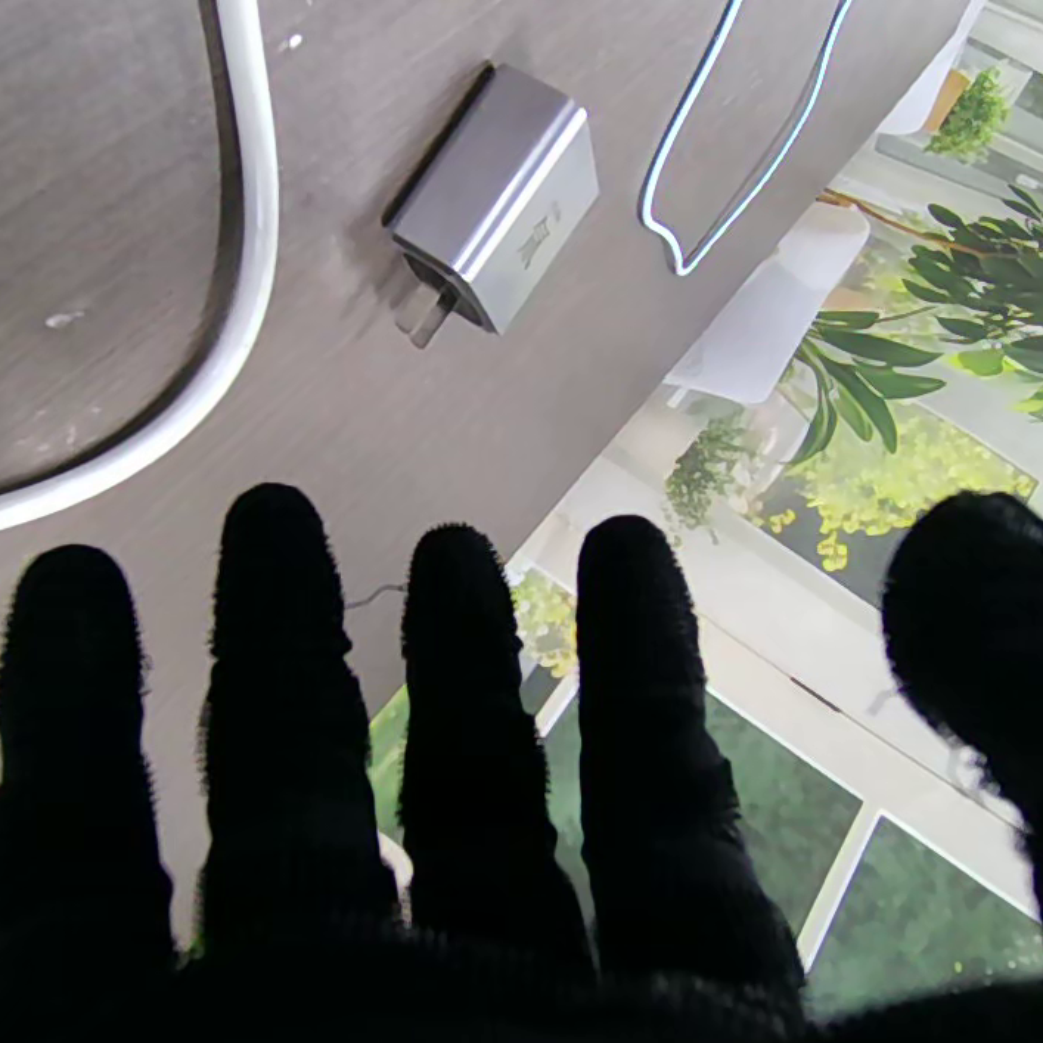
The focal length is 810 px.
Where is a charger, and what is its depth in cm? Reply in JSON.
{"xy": [496, 201], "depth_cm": 20.5}
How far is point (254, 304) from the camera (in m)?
0.18
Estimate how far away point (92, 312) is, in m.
0.15
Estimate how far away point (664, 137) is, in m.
0.34
